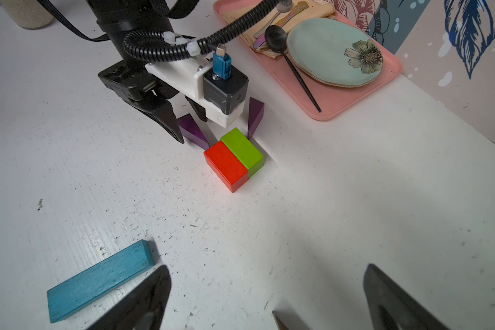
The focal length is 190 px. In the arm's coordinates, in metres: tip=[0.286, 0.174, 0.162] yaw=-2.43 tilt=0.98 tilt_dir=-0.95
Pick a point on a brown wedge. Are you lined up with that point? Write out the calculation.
Brown wedge: pixel (284, 325)
Where the gripper would land, going straight down: (251, 277)
Offset right in the image: about 0.038 m
Offset up in the image: about -0.042 m
Image right, in the arm's axes = (cos(yaw), sin(yaw)) = (cos(-2.43), sin(-2.43)) = (-0.757, -0.653)
Image up, in the arm's axes = (-sin(yaw), cos(yaw)) = (0.653, -0.757)
Move = offset right * image right + offset up * image up = 0.038 * (-0.757, -0.653) + (-0.042) * (0.653, -0.757) = (-0.056, 0.007) m
New position = tip + move = (0.286, 0.174) + (-0.056, 0.007) = (0.230, 0.181) m
Length of the move = sqrt((-0.056)^2 + 0.007^2) = 0.056 m
Lined up (within 0.02 m)? 0.056 >= 0.02, so no
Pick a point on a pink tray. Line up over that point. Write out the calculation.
Pink tray: pixel (331, 110)
Where the gripper would land, going straight down: (251, 277)
Offset right in the image: about 0.131 m
Offset up in the image: about 0.248 m
Image right, in the arm's axes = (cos(yaw), sin(yaw)) = (cos(-2.43), sin(-2.43)) = (-0.757, -0.653)
Image up, in the arm's axes = (-sin(yaw), cos(yaw)) = (0.653, -0.757)
Move = offset right * image right + offset up * image up = 0.131 * (-0.757, -0.653) + 0.248 * (0.653, -0.757) = (0.063, -0.273) m
New position = tip + move = (0.286, 0.174) + (0.063, -0.273) = (0.349, -0.099) m
Length of the move = sqrt(0.063^2 + (-0.273)^2) = 0.280 m
Lined up before moving (within 0.02 m)? 0.280 >= 0.02, so no
